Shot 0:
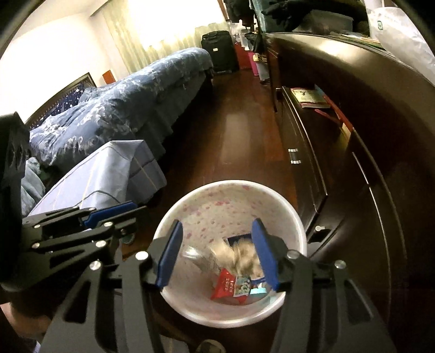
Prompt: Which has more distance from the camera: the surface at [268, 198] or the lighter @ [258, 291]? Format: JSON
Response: {"result": "lighter @ [258, 291]"}

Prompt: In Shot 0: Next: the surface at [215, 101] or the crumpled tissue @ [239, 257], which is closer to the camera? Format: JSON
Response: {"result": "crumpled tissue @ [239, 257]"}

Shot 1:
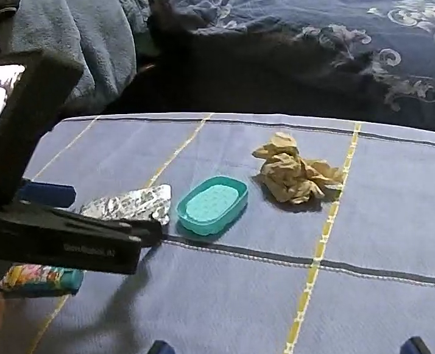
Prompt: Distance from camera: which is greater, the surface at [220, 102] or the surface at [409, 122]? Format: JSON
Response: {"result": "surface at [220, 102]"}

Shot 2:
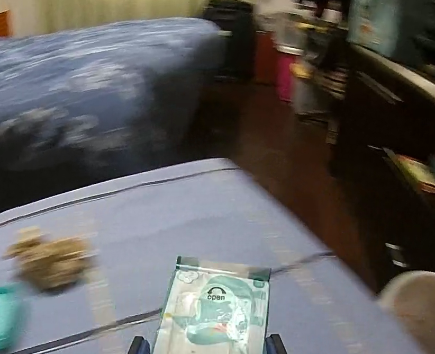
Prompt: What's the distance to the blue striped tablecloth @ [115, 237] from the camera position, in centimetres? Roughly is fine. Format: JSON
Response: {"result_cm": 27}

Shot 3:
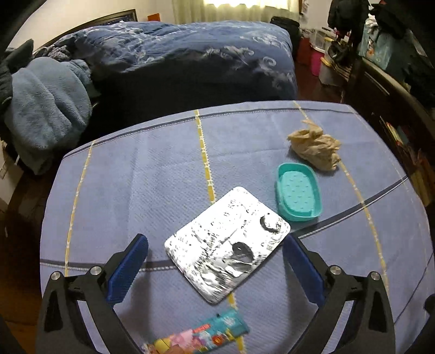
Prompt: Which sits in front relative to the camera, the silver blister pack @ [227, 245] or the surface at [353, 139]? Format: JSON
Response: {"result": "silver blister pack @ [227, 245]"}

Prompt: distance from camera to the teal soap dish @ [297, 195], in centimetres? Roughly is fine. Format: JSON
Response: {"result_cm": 13}

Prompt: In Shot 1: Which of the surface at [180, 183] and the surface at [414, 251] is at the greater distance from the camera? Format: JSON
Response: {"result": "surface at [180, 183]"}

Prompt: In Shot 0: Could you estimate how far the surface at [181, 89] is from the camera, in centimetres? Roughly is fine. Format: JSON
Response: {"result_cm": 106}

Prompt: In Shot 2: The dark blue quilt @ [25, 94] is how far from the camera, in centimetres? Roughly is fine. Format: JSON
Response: {"result_cm": 49}

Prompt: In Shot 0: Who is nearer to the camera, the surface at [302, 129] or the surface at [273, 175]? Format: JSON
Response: {"result": "surface at [302, 129]"}

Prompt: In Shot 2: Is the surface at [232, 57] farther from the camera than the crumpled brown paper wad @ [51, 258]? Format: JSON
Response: {"result": true}

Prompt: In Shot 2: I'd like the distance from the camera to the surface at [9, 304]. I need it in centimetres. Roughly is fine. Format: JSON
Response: {"result_cm": 19}

